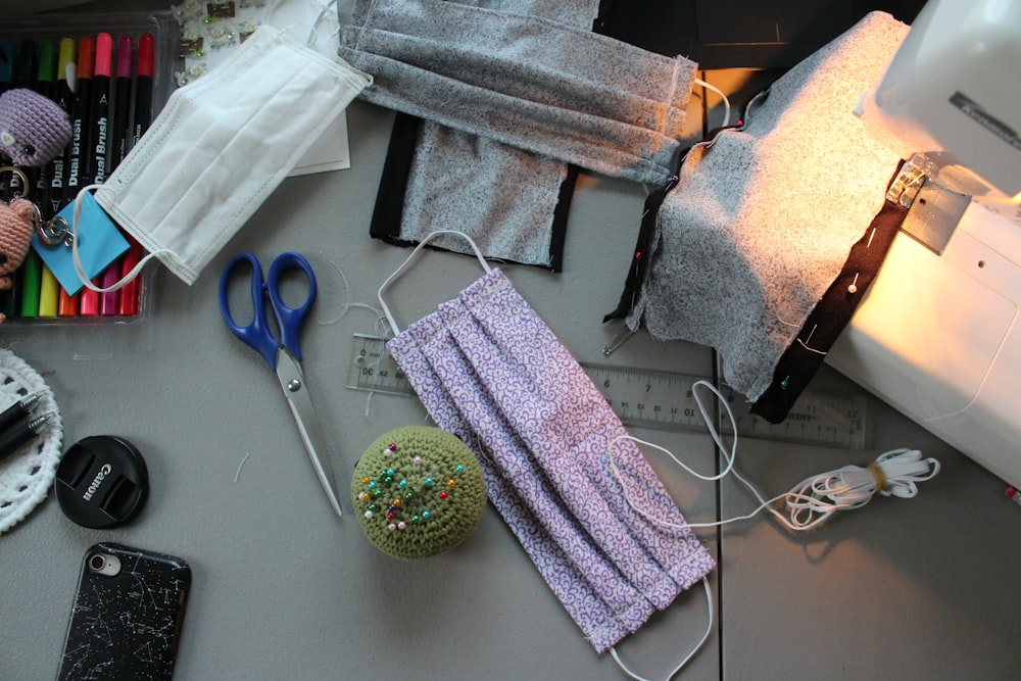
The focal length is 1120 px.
Input: If I'm looking through this camera, how far away is the white surgical face mask at (225, 147) (mm)? Just the number.
Output: 679
Input: If I'm looking through this camera, how far away is the pleated fabric mask at (551, 457) (mm)? Just the number.
Output: 649
Input: If I'm looking through this camera, how far away is the white elastic cord at (803, 494) (mm)? Just the number.
Output: 649
Input: If I'm looking through this camera, how far away is the blue handled scissors (mm)? Just the number.
Output: 673
Input: If I'm looking through this camera, how far away is pixel (758, 311) (mm)? Just the number.
Output: 601
Input: If I'm looking through this camera, how far away is the clear plastic ruler (mm)? Just the number.
Output: 675
Input: camera to the colored marker at (137, 134) distance pls
(in mm) Just the number.
Output: 694
Input: Depth reading at pixel (288, 283) (mm)? Just the number.
Output: 694
